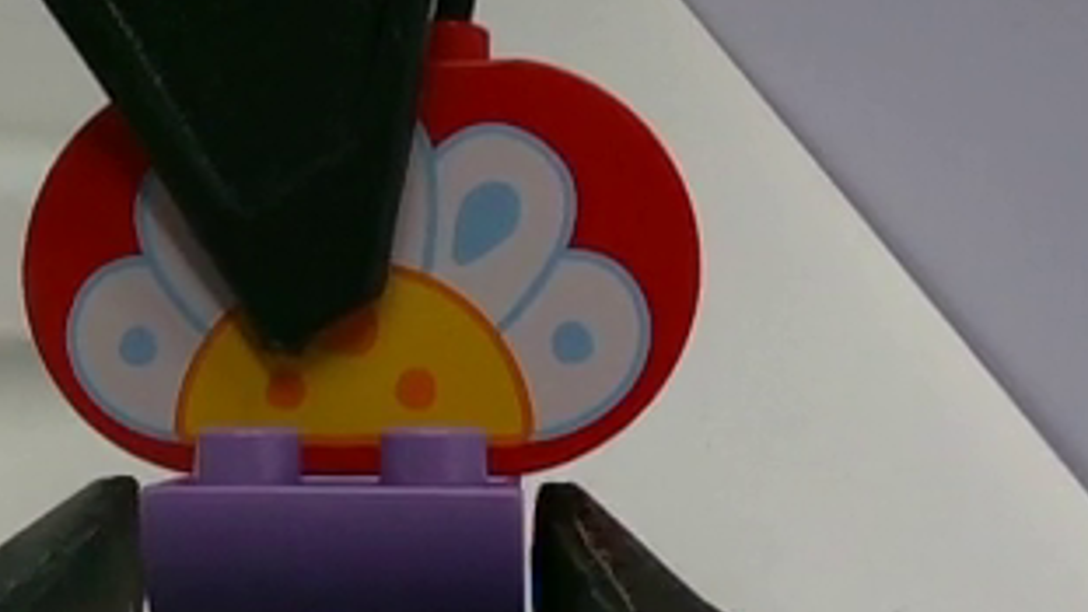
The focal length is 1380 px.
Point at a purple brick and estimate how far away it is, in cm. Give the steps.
Pixel: (334, 575)
Opposite edges: (145, 556), (526, 556)
Apparent span = 526 - 145 = 381 px
True span ≈ 3.2 cm
Distance = focal length · true span / apparent span = 1380 · 3.2 / 381 = 11.6 cm
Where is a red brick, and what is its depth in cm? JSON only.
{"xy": [596, 302], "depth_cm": 12.3}
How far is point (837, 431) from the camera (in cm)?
57.9
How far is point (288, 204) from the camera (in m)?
0.117
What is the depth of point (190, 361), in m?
0.126
